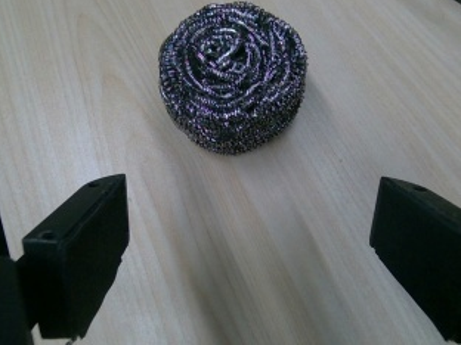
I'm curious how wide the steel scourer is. Roughly 5.7 centimeters.
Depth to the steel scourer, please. 11.4 centimeters, roughly.
